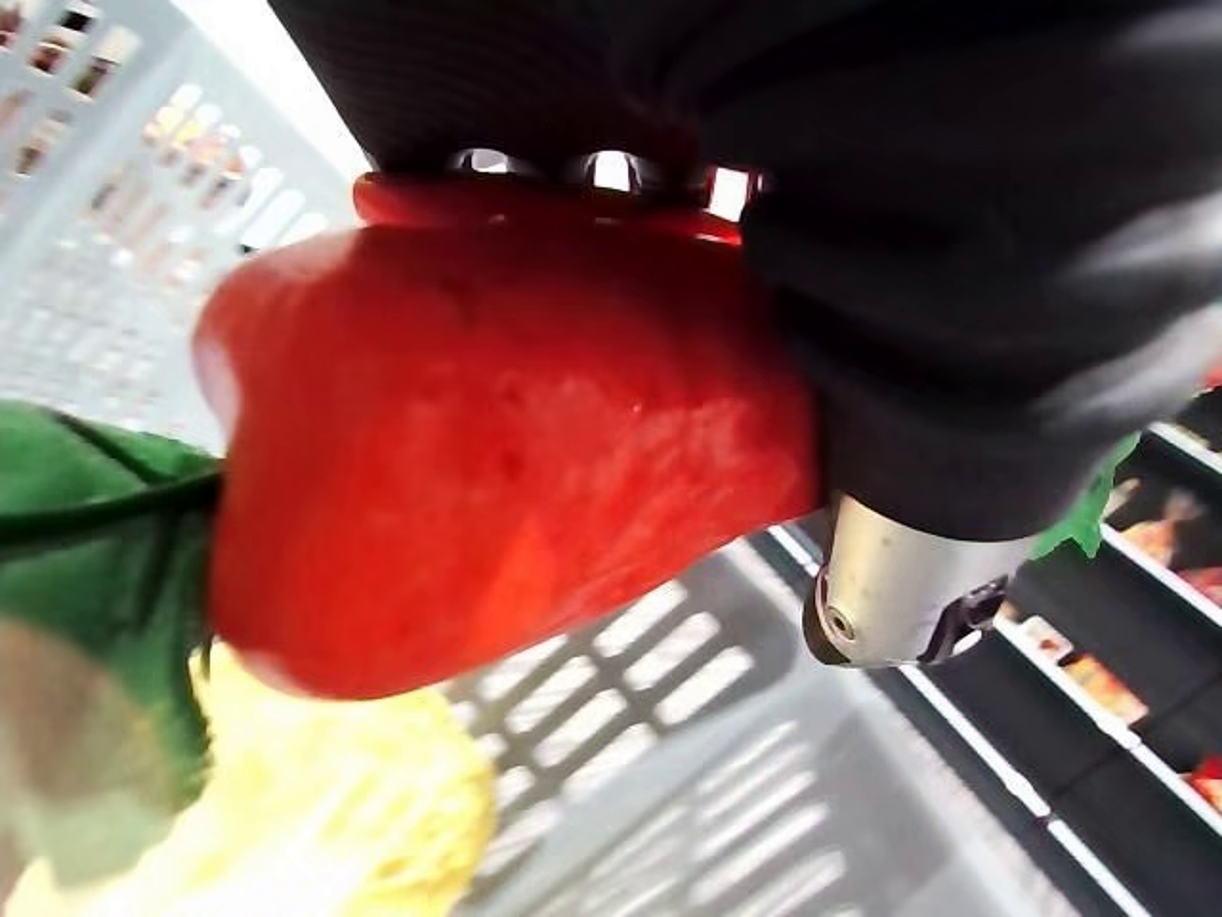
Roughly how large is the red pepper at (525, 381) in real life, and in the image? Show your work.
Real span ≈ 6.5 cm
Edges: (222, 505), (756, 287)
Span in pixels = √((756 - 222)² + (505 - 287)²) = 577 px
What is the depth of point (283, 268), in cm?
5.9
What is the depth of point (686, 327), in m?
0.067
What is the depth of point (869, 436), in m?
0.067
